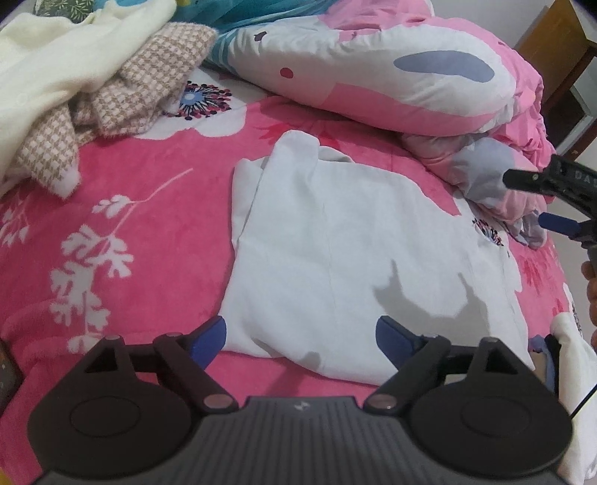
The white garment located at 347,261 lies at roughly 26 cm from the camera.
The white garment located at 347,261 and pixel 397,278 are 6 cm apart.
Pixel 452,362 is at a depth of 8 cm.
